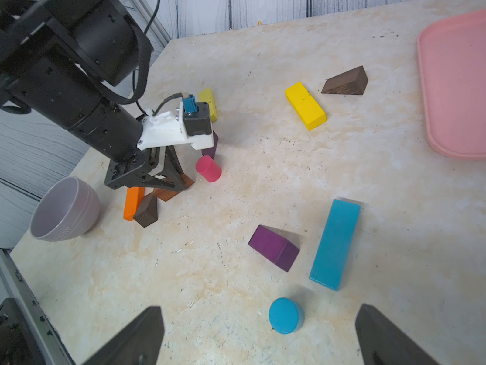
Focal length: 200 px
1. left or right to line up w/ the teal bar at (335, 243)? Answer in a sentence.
The lateral correction needed for the teal bar at (335, 243) is to the right.
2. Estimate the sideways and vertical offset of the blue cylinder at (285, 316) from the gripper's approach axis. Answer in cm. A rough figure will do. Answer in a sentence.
The in-plane displacement from the gripper axis to the blue cylinder at (285, 316) amounts to 2 centimetres to the right and 9 centimetres down.
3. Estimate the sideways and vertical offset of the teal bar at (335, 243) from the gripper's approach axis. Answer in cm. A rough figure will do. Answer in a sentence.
The in-plane displacement from the gripper axis to the teal bar at (335, 243) amounts to 8 centimetres to the right and 5 centimetres down.
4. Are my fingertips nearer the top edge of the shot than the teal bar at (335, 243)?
No.
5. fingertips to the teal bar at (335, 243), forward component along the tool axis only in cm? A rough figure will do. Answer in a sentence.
Along the gripper's pointing direction, the teal bar at (335, 243) lies ahead of the fingertips by 11 centimetres.
